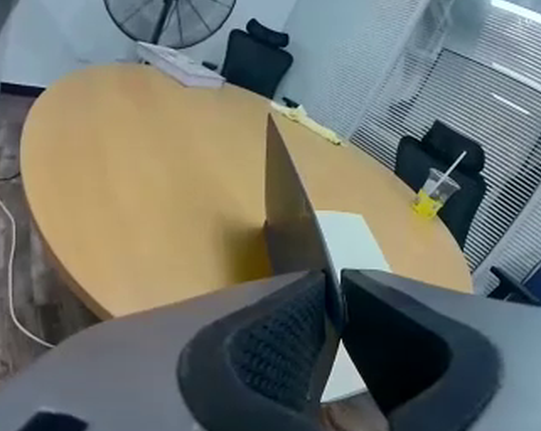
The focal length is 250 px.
Given the spot at (x=181, y=135) and the spot at (x=407, y=5), return the one closer to the camera. -> the spot at (x=181, y=135)
camera to the spot at (x=321, y=56) longer than camera to the spot at (x=339, y=186)? -> yes
Could you estimate how far the spot at (x=103, y=248) is from the camera? A rough figure will do. Write numbers in words. -> twenty-two centimetres
